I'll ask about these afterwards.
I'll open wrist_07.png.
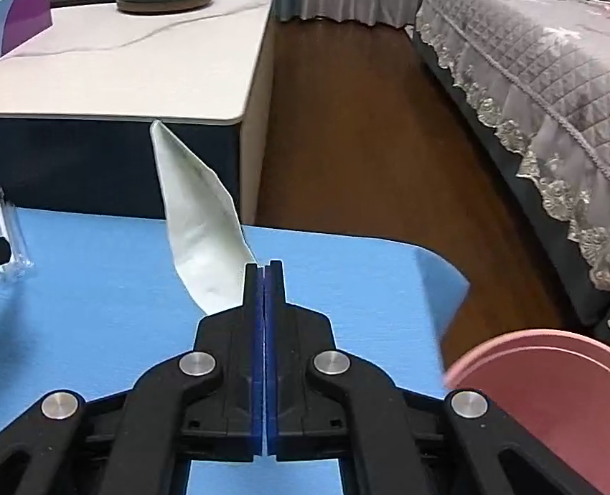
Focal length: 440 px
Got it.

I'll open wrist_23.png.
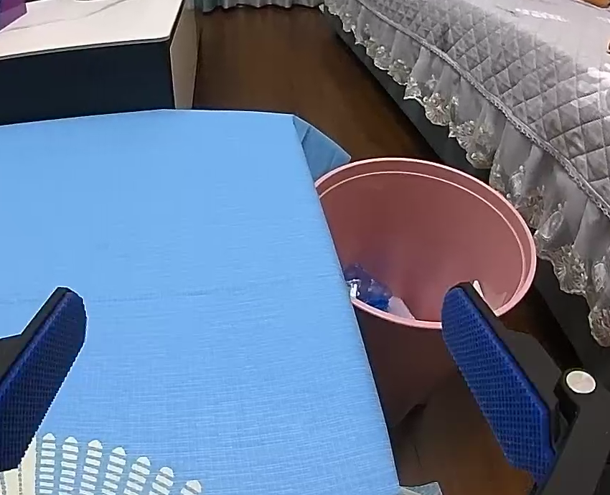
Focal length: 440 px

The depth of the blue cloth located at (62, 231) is 34.2 centimeters.
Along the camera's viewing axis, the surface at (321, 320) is 30.2 centimeters out.
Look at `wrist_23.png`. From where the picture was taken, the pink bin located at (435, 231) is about 54.6 centimeters away.
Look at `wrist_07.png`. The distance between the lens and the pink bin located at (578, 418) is 34.7 centimeters.
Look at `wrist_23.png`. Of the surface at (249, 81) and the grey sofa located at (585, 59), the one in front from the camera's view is the grey sofa located at (585, 59).
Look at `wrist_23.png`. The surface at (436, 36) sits 82.2 centimeters from the camera.
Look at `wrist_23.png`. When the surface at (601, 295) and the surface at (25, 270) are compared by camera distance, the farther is the surface at (601, 295).
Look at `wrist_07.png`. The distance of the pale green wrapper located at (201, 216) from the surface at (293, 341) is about 6.5 centimeters.
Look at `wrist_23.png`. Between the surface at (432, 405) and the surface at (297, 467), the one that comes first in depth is the surface at (297, 467).
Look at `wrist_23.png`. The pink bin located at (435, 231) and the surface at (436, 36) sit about 51.0 centimeters from each other.
